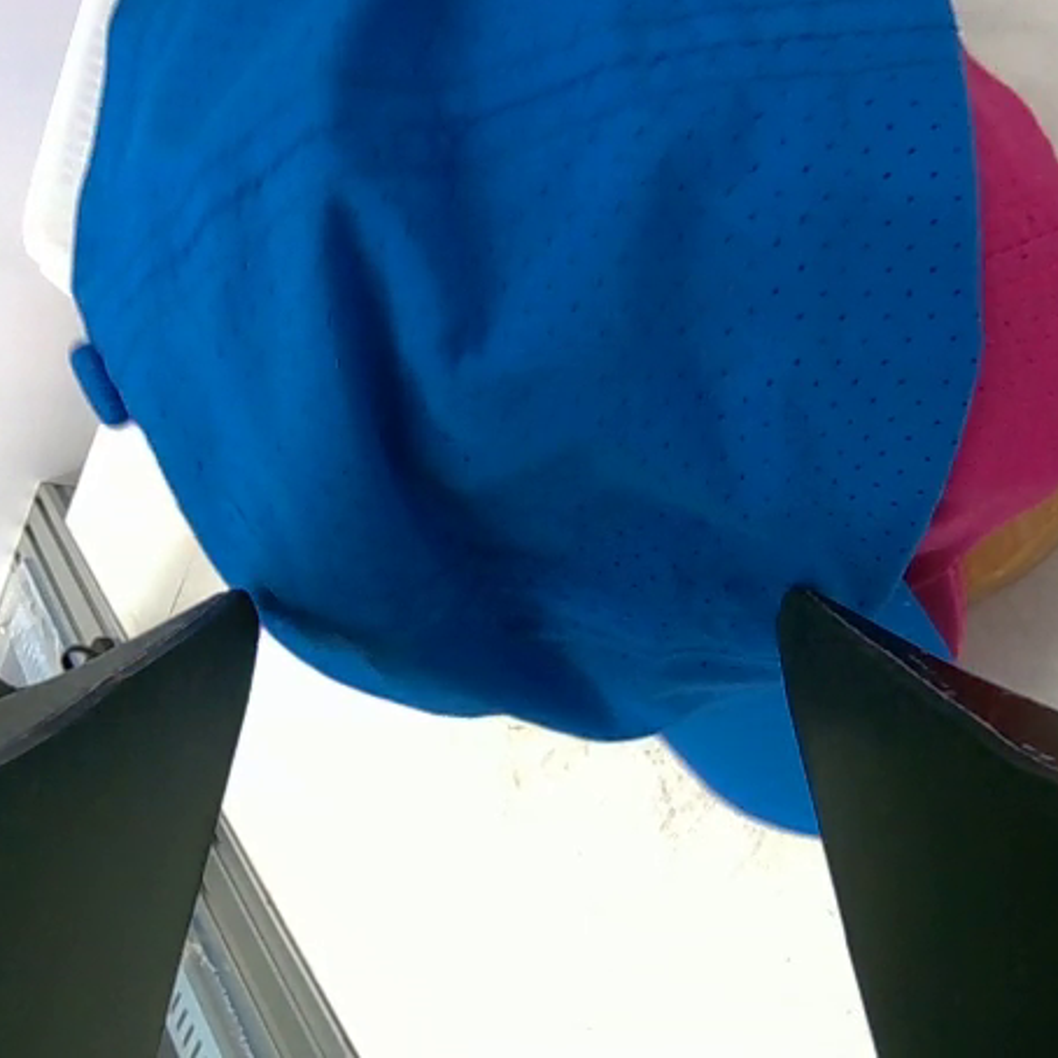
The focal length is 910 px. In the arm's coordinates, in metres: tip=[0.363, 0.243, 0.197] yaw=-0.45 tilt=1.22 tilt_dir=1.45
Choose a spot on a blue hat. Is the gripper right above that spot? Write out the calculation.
Blue hat: at (527, 283)
Going straight down, the gripper lands at: (513, 617)
Offset right in the image ≈ 0.032 m
Offset up in the image ≈ 0.037 m
Image right, in the arm's axes = (cos(yaw), sin(yaw)) = (cos(-0.45), sin(-0.45)) = (0.900, -0.435)
Image up, in the arm's axes = (-sin(yaw), cos(yaw)) = (0.435, 0.900)
Move = offset right * image right + offset up * image up = 0.032 * (0.900, -0.435) + 0.037 * (0.435, 0.900) = (0.045, 0.019) m
New position = tip + move = (0.363, 0.243) + (0.045, 0.019) = (0.408, 0.262) m
Length of the move = sqrt(0.045^2 + 0.019^2) = 0.049 m
Lined up (within 0.02 m)? 0.049 >= 0.02, so no
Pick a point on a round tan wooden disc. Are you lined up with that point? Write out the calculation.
Round tan wooden disc: at (1019, 546)
Going straight down, the gripper lands at: (513, 617)
Offset right in the image ≈ 0.038 m
Offset up in the image ≈ 0.029 m
Image right, in the arm's axes = (cos(yaw), sin(yaw)) = (cos(-0.45), sin(-0.45)) = (0.900, -0.435)
Image up, in the arm's axes = (-sin(yaw), cos(yaw)) = (0.435, 0.900)
Move = offset right * image right + offset up * image up = 0.038 * (0.900, -0.435) + 0.029 * (0.435, 0.900) = (0.047, 0.010) m
New position = tip + move = (0.363, 0.243) + (0.047, 0.010) = (0.410, 0.253) m
Length of the move = sqrt(0.047^2 + 0.010^2) = 0.048 m
Lined up (within 0.02 m)? 0.048 >= 0.02, so no
